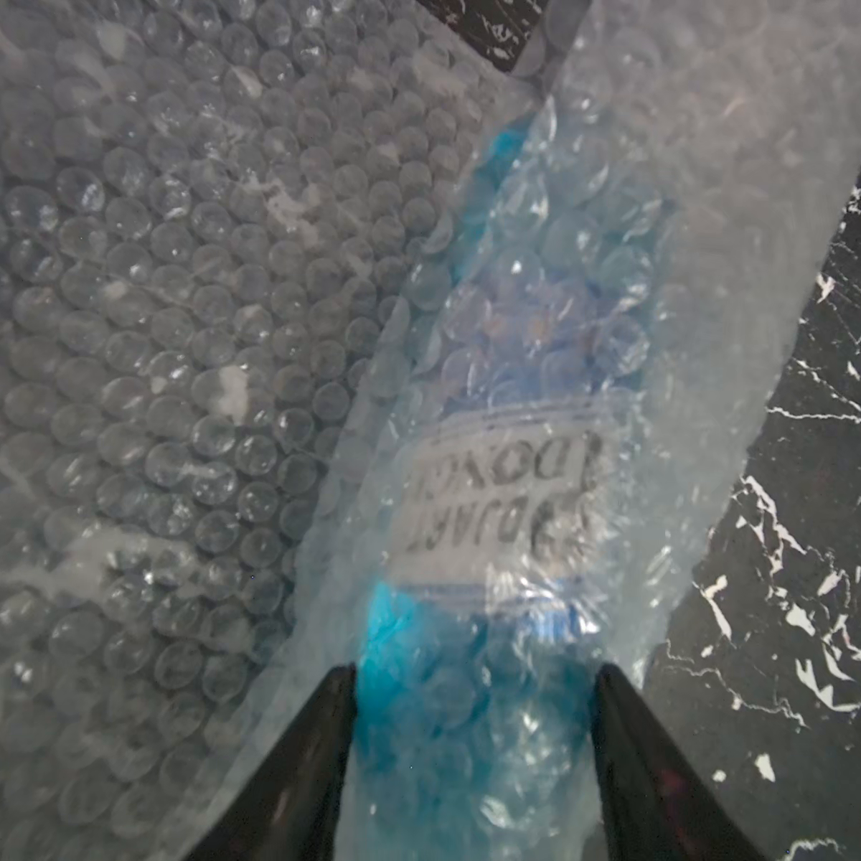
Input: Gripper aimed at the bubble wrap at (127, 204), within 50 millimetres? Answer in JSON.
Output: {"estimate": false}
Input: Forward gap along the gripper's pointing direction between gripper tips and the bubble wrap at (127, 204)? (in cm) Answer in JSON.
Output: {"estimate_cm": 6.5}
